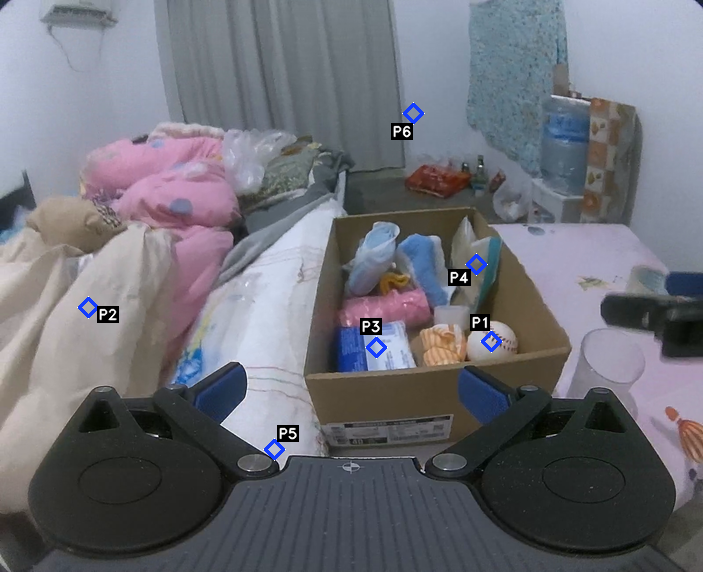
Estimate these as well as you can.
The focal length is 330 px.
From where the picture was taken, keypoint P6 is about 97.2 in away.
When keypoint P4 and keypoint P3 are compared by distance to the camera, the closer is keypoint P3.
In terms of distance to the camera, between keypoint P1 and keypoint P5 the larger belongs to keypoint P1.
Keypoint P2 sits 9.8 in from the camera.
